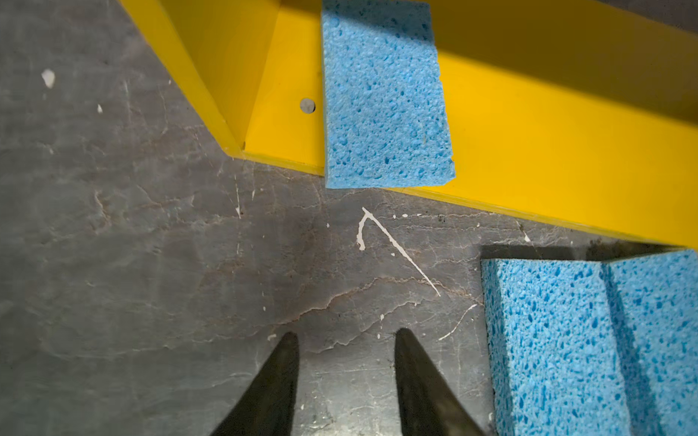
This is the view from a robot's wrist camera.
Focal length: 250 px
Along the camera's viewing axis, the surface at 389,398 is 0.144 m out.
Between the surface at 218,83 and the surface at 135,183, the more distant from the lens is the surface at 135,183.
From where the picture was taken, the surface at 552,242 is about 0.180 m away.
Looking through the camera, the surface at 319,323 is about 0.145 m away.
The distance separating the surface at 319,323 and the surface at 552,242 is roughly 0.169 m.
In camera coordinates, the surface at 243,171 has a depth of 0.153 m.
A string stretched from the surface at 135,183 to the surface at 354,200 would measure 0.127 m.
